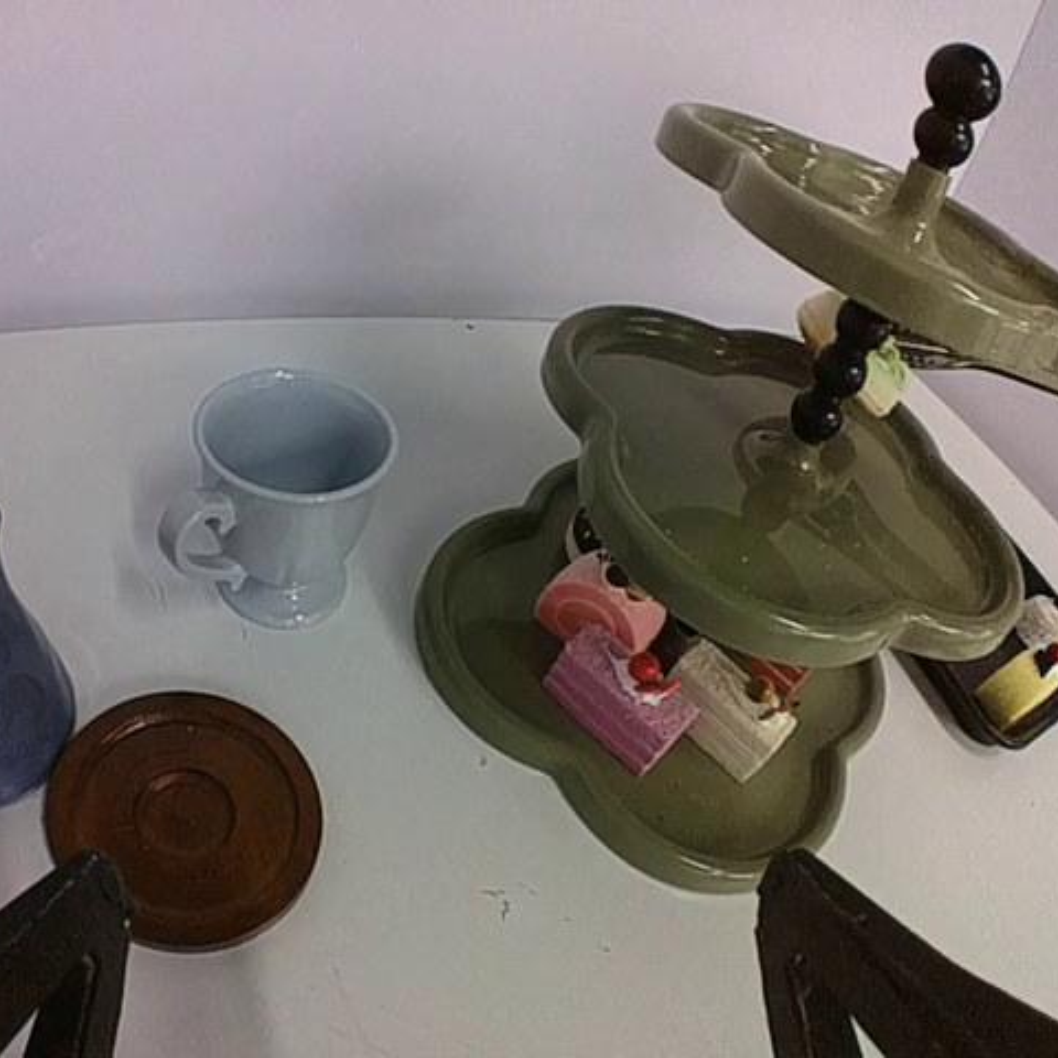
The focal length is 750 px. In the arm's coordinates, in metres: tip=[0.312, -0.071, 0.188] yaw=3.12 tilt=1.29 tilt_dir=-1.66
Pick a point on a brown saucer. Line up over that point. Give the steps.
Brown saucer: pixel (184, 812)
Spot straight below the gripper: (325, 1053)
Error right in the picture ≈ -0.064 m
Error up in the picture ≈ 0.087 m
Picture right, in the arm's axes = (cos(yaw), sin(yaw)) = (cos(3.12), sin(3.12)) = (-1.000, 0.022)
Picture up, in the arm's axes = (-sin(yaw), cos(yaw)) = (-0.022, -1.000)
Move = error right * picture right + error up * picture up = -0.064 * (-1.000, 0.022) + 0.087 * (-0.022, -1.000) = (0.062, -0.088) m
Target = tip + move = (0.312, -0.071) + (0.062, -0.088) = (0.374, -0.159) m
Distance to move = sqrt(0.062^2 + (-0.088)^2) = 0.108 m
Lined up before the move (within 0.02 m)? 0.108 >= 0.02, so no
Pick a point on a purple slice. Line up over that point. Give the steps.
Purple slice: pixel (613, 695)
Spot straight below the gripper: (325, 1053)
Error right in the picture ≈ 0.111 m
Error up in the picture ≈ 0.154 m
Picture right, in the arm's axes = (cos(yaw), sin(yaw)) = (cos(3.12), sin(3.12)) = (-1.000, 0.022)
Picture up, in the arm's axes = (-sin(yaw), cos(yaw)) = (-0.022, -1.000)
Move = error right * picture right + error up * picture up = 0.111 * (-1.000, 0.022) + 0.154 * (-0.022, -1.000) = (-0.114, -0.152) m
Target = tip + move = (0.312, -0.071) + (-0.114, -0.152) = (0.198, -0.223) m
Distance to move = sqrt((-0.114)^2 + (-0.152)^2) = 0.190 m
Lined up before the move (within 0.02 m)? 0.190 >= 0.02, so no
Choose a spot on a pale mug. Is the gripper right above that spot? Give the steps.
Pale mug: pixel (283, 497)
Spot straight below the gripper: (325, 1053)
Error right in the picture ≈ -0.044 m
Error up in the picture ≈ 0.179 m
Picture right, in the arm's axes = (cos(yaw), sin(yaw)) = (cos(3.12), sin(3.12)) = (-1.000, 0.022)
Picture up, in the arm's axes = (-sin(yaw), cos(yaw)) = (-0.022, -1.000)
Move = error right * picture right + error up * picture up = -0.044 * (-1.000, 0.022) + 0.179 * (-0.022, -1.000) = (0.040, -0.180) m
Target = tip + move = (0.312, -0.071) + (0.040, -0.180) = (0.352, -0.251) m
Distance to move = sqrt(0.040^2 + (-0.180)^2) = 0.184 m
Lined up (within 0.02 m)? 0.184 >= 0.02, so no
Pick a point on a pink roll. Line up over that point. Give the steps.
Pink roll: pixel (591, 600)
Spot straight below the gripper: (325, 1053)
Error right in the picture ≈ 0.105 m
Error up in the picture ≈ 0.204 m
Picture right, in the arm's axes = (cos(yaw), sin(yaw)) = (cos(3.12), sin(3.12)) = (-1.000, 0.022)
Picture up, in the arm's axes = (-sin(yaw), cos(yaw)) = (-0.022, -1.000)
Move = error right * picture right + error up * picture up = 0.105 * (-1.000, 0.022) + 0.204 * (-0.022, -1.000) = (-0.109, -0.202) m
Target = tip + move = (0.312, -0.071) + (-0.109, -0.202) = (0.203, -0.273) m
Distance to move = sqrt((-0.109)^2 + (-0.202)^2) = 0.230 m
Lined up before the move (within 0.02 m)? 0.230 >= 0.02, so no
